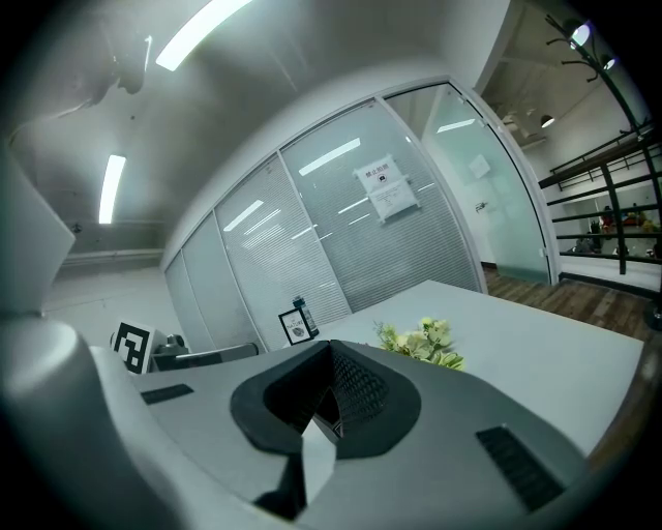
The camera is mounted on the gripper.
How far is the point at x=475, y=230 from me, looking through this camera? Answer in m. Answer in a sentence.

From the viewpoint of this photo, the point at x=475, y=230 is 1.222 meters away.

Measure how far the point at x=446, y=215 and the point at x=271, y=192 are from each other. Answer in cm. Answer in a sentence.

A string stretched from the point at x=446, y=215 to the point at x=271, y=192 would measure 158.3 centimeters.

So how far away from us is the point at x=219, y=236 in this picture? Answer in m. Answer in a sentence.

The z-distance from the camera to the point at x=219, y=236 is 1.669 meters.

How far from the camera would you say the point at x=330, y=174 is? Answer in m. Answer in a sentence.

The distance from the camera to the point at x=330, y=174 is 1.247 meters.

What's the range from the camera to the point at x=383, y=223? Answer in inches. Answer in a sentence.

Looking through the camera, the point at x=383, y=223 is about 45.8 inches away.

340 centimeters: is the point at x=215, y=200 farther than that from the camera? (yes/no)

No.

